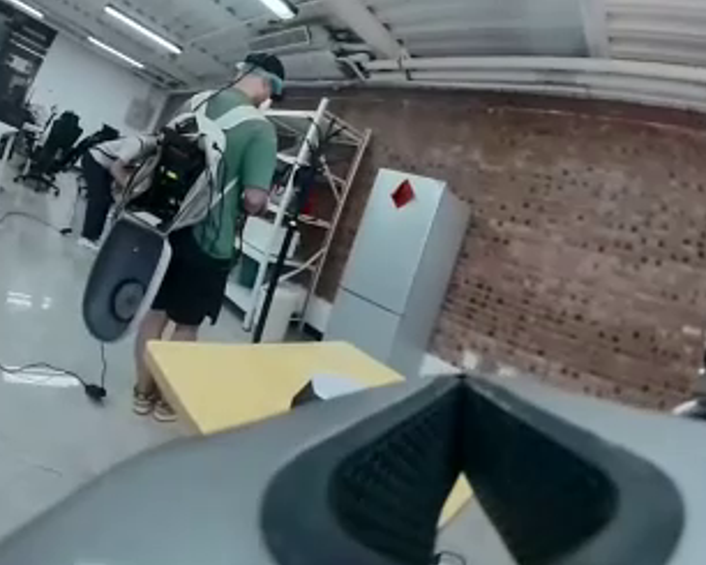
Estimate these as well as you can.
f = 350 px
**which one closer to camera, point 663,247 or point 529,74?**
Point 663,247

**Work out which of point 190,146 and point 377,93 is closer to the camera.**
Point 190,146

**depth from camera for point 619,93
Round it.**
Around 1.6 m

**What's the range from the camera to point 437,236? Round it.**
Around 2.1 m

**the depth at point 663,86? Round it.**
Around 1.3 m

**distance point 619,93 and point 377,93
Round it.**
Around 2.3 m

